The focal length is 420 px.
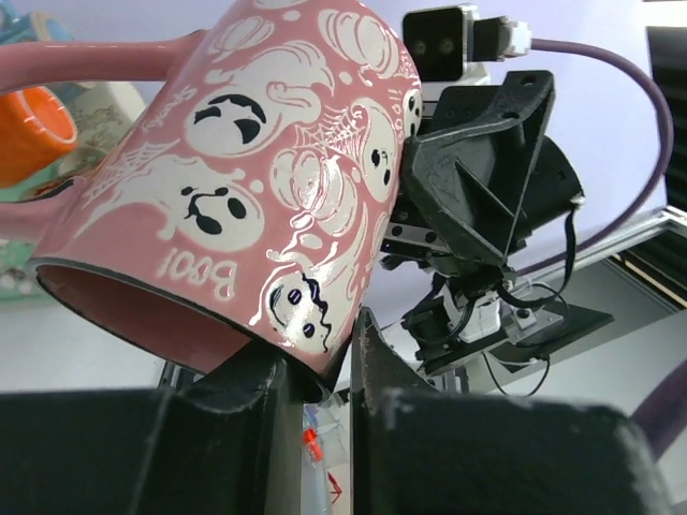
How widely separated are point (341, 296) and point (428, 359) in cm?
49.1

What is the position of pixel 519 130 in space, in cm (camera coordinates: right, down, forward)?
(8.2, -6.1, 19.4)

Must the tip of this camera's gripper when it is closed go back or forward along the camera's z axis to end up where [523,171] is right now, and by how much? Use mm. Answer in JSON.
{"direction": "forward", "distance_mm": 48}

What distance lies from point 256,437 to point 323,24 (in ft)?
0.402

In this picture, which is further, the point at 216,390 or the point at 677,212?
the point at 677,212

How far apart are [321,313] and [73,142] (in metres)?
0.455

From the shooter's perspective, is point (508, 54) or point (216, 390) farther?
point (508, 54)

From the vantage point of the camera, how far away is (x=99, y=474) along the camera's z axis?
30 mm

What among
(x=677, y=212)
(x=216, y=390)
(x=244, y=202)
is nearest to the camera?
(x=216, y=390)

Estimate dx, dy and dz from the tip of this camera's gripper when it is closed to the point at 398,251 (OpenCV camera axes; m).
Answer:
(0.037, -0.023, 0.090)

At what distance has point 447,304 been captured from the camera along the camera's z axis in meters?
0.591

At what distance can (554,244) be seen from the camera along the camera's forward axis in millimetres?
916

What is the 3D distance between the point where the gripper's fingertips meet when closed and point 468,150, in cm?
9.0

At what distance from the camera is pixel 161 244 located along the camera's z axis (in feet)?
0.305

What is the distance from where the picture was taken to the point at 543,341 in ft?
2.535

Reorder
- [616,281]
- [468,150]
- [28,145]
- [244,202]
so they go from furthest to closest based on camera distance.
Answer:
[616,281] → [28,145] → [468,150] → [244,202]

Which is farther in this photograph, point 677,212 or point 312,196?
point 677,212

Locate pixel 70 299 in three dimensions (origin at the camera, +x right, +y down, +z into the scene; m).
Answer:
(-0.088, 0.012, 0.136)

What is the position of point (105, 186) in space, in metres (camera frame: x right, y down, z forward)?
(-0.058, -0.019, 0.103)

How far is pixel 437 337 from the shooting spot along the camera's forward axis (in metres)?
0.581

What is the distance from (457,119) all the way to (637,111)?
0.809 metres

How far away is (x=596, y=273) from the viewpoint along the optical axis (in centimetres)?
300.2

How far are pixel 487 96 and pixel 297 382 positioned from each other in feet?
0.663

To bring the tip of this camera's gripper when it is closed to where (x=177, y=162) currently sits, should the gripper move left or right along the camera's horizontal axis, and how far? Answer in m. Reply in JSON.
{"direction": "left", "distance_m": 0.035}

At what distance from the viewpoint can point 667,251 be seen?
2.783m

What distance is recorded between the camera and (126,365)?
50.9 cm

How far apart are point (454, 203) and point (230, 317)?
0.363 feet
